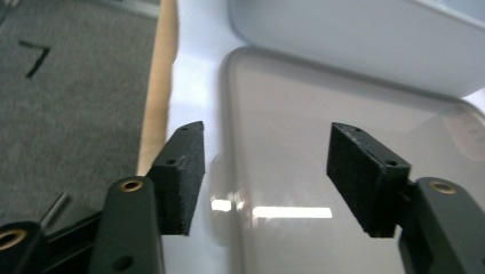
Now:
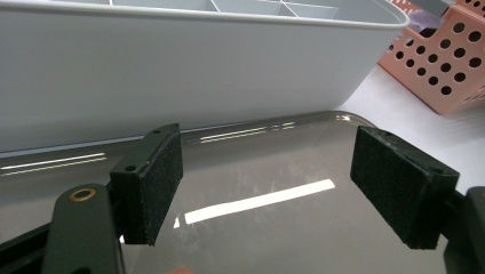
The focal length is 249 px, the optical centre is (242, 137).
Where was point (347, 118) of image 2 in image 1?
[467, 107]
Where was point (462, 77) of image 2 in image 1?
out of view
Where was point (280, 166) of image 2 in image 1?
[426, 119]
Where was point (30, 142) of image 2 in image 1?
[310, 57]
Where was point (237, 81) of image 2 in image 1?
[428, 58]
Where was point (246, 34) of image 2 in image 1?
[461, 31]
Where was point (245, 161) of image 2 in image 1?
[406, 109]
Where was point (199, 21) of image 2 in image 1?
[448, 17]
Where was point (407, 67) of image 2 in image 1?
out of view
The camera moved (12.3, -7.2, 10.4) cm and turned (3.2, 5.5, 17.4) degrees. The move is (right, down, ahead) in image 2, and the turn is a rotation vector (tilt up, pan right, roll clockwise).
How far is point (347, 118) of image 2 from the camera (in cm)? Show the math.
Same point in image 1: (467, 107)
Lens distortion: small
Without the rotation = (467, 107) rotated by (-3.2, -5.5, -17.4) degrees = (410, 66)
Parallax in x = 410 − 347 = 63 px
Pixels from centre = 410 − 242 = 168 px
Depth = (focal length × move right − pixels from centre × move ahead) / parallax = (249 × 12.3 − 168 × 10.4) / 63 = (3062.7 − 1747.2) / 63 = 1315.5 / 63 = 20.9 cm
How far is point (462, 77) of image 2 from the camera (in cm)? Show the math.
Same point in image 1: out of view, so can't triangulate
Estimated depth ≈ 22.7 cm
